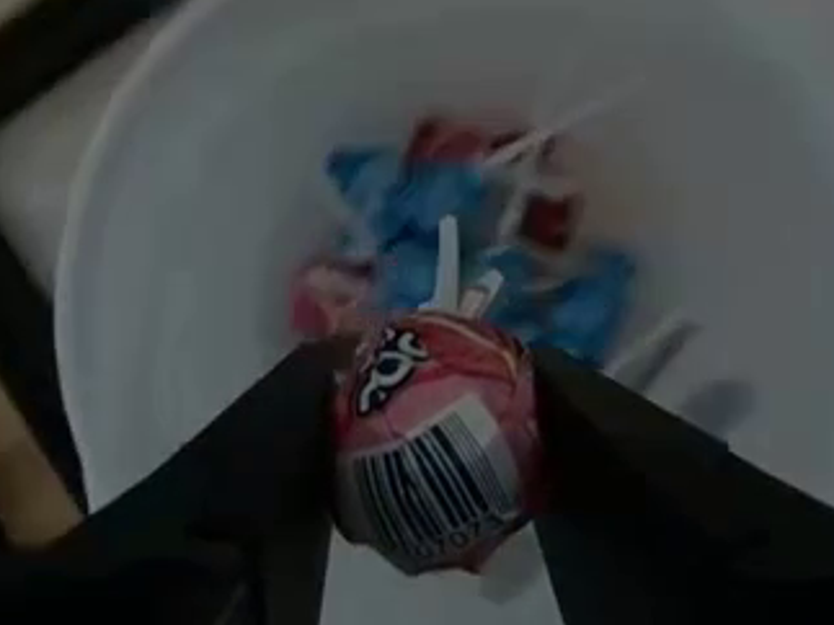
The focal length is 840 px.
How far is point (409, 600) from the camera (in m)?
0.26
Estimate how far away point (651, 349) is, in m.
0.26
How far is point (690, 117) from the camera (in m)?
0.26
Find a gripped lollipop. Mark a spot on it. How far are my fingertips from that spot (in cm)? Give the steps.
Where the fingertips would meet: at (440, 389), depth ~ 11.0 cm
Gripped lollipop: at (432, 445), depth ~ 8.4 cm
Forward = object depth - fingertip depth = 8.4 - 11.0 = -2.6 cm
Right of the fingertips ~ -0.3 cm
Down from the fingertips ~ 0.1 cm
Distance = sqrt(forward**2 + right**2 + down**2) = sqrt((-2.6)**2 + (-0.3)**2 + 0.1**2) = 2.6 cm
